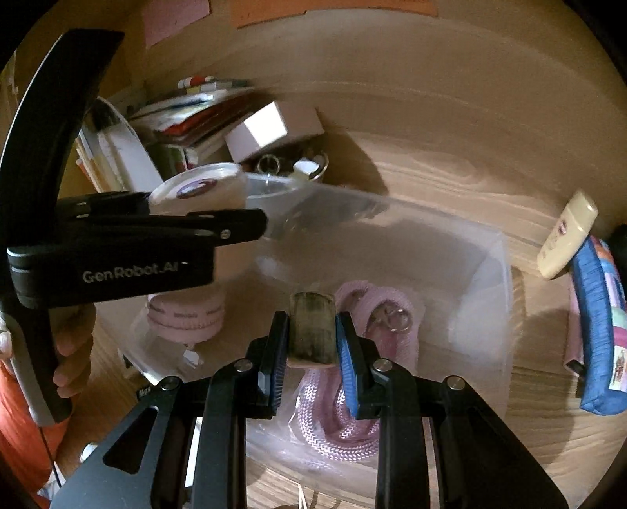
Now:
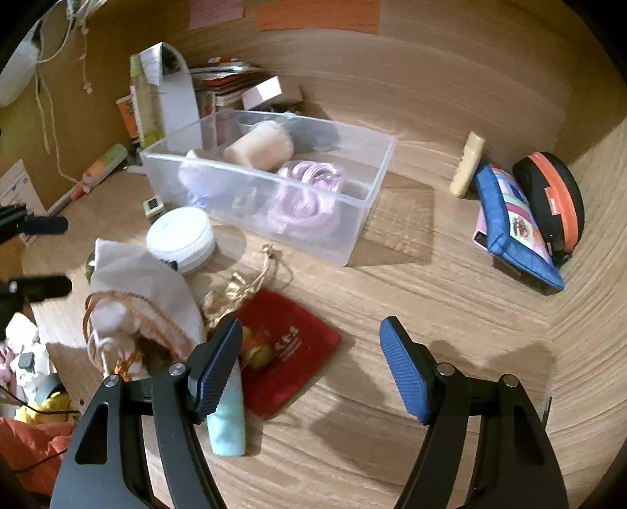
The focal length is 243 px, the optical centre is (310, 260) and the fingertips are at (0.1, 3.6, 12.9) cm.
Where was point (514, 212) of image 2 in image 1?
[620, 345]
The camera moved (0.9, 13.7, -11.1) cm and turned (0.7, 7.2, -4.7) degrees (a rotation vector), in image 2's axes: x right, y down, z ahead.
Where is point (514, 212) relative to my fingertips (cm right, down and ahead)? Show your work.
Same point in image 1: (620, 345)
Lens distortion: too large to triangulate
Depth ≈ 18.7 cm
Right of the camera ≈ 21.8 cm
Down from the camera ≈ -5.2 cm
Offset = (right, down, depth) - fingertips = (21.8, -5.2, 18.7) - (0.1, 3.6, 12.9) = (21.7, -8.8, 5.8) cm
Between the fingers? no
